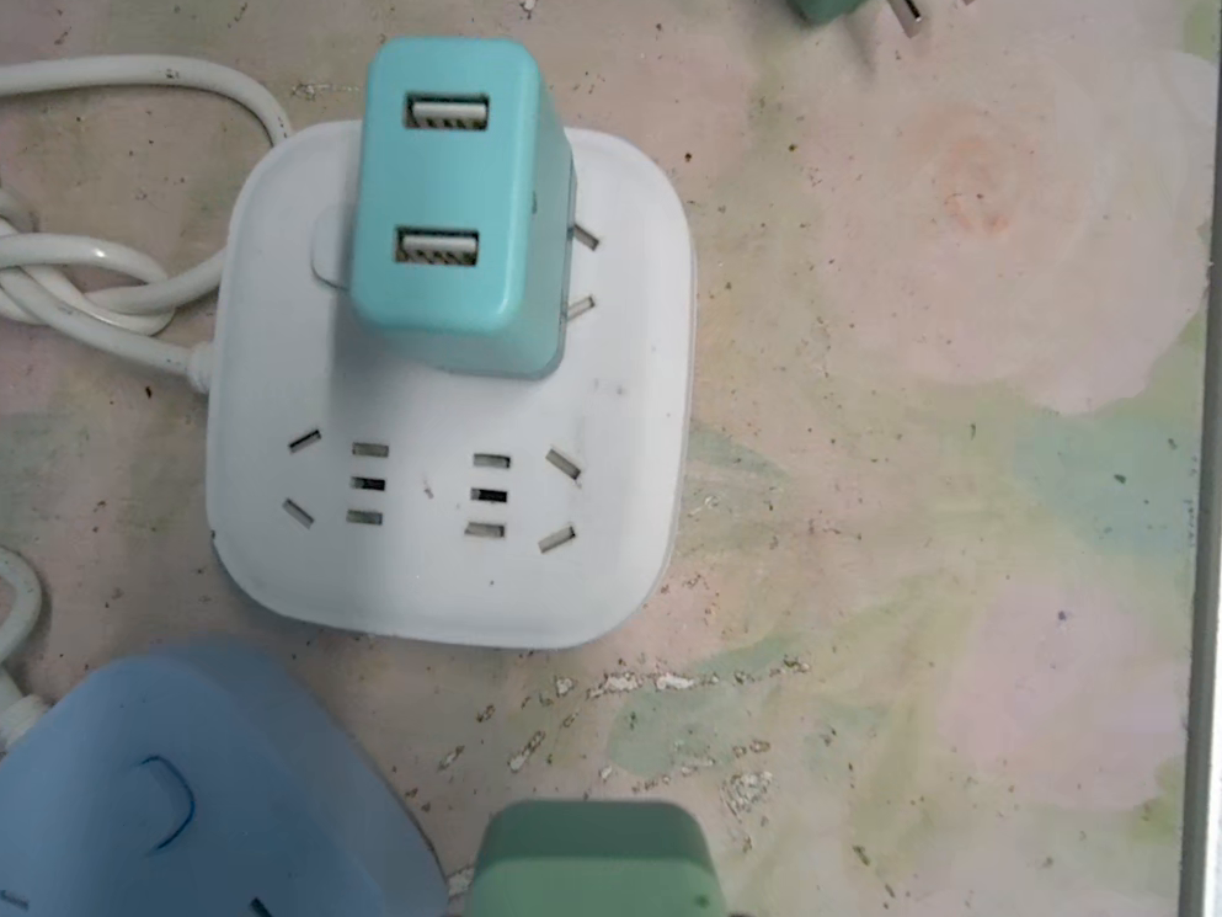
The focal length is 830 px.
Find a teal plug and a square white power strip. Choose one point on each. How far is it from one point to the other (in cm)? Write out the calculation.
Teal plug: at (462, 225), depth ≈ 11.7 cm
Square white power strip: at (420, 502), depth ≈ 16.1 cm
Gap in the image plane ≈ 4.2 cm
Depth gap = 16.1 − 11.7 = 4.4 cm
Straight-line distance = √(gap in the image plane² + depth gap²) = √(4.2² + 4.4²) = 6.1 cm
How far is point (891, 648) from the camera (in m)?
0.179
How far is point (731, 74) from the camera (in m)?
0.186
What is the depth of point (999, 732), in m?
0.176
